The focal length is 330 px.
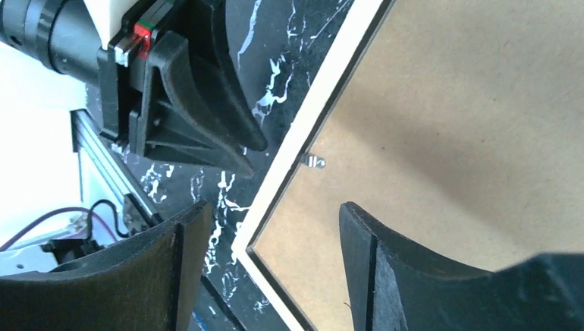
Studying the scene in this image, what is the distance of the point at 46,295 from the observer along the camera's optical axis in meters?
0.047

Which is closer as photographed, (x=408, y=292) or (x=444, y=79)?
(x=408, y=292)

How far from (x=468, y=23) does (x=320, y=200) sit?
135 mm

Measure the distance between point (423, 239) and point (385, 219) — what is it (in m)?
0.025

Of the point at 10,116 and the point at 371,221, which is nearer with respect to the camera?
the point at 371,221

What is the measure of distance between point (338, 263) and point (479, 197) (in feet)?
0.350

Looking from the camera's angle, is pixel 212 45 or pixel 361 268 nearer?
pixel 361 268

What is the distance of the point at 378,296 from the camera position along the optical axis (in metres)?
0.086

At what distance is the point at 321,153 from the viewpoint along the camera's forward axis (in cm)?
22.3

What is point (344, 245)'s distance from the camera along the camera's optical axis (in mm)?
135

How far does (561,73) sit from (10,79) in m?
0.662

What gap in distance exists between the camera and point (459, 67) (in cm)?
16.0

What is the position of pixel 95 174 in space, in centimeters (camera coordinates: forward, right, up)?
(61.2, -37.0, -1.7)

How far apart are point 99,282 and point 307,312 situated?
0.235 m

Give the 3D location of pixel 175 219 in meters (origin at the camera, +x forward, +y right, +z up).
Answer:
(0.115, -0.041, -0.019)

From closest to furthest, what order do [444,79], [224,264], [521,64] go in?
[521,64], [444,79], [224,264]

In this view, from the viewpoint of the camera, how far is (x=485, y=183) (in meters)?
0.163

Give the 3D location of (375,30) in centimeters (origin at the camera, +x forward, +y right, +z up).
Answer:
(18.1, 4.6, 7.4)

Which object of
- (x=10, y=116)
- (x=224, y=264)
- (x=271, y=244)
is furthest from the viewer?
(x=10, y=116)

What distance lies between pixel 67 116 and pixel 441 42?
65.1 centimetres

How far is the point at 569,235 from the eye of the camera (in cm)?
14.6

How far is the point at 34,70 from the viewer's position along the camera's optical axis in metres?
0.514

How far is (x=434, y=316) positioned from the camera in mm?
55
